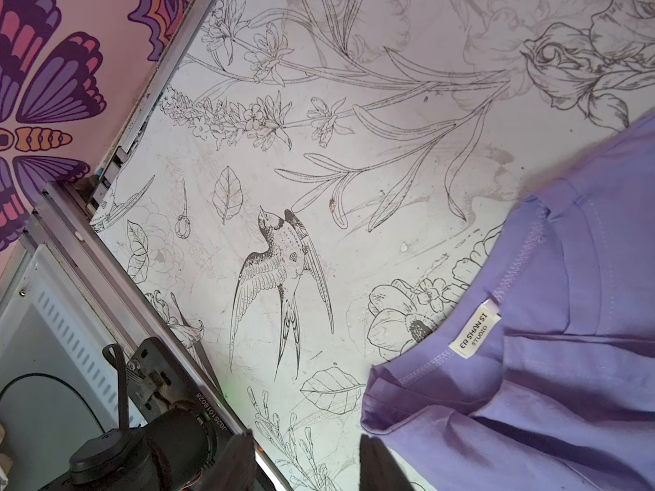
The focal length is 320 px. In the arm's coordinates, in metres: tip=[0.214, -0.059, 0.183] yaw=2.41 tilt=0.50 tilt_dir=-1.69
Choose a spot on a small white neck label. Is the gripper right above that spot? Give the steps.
Small white neck label: pixel (486, 318)
Where the gripper would land: (372, 323)
Gap right in the picture ≈ 0.085 m
Gap up in the picture ≈ 0.010 m
Picture right, in the arm's axes = (cos(yaw), sin(yaw)) = (cos(2.41), sin(2.41)) = (-0.744, 0.668)
Picture up, in the arm's axes = (-sin(yaw), cos(yaw)) = (-0.668, -0.744)
Move = gap right × picture right + gap up × picture up = 0.085 × (-0.744, 0.668) + 0.010 × (-0.668, -0.744) = (-0.070, 0.049) m
Goal = tip + move = (0.214, -0.059) + (-0.070, 0.049) = (0.144, -0.010) m
Length of the move = √((-0.070)² + 0.049²) = 0.085 m
Lined up (within 0.02 m)? 0.085 ≥ 0.02, so no
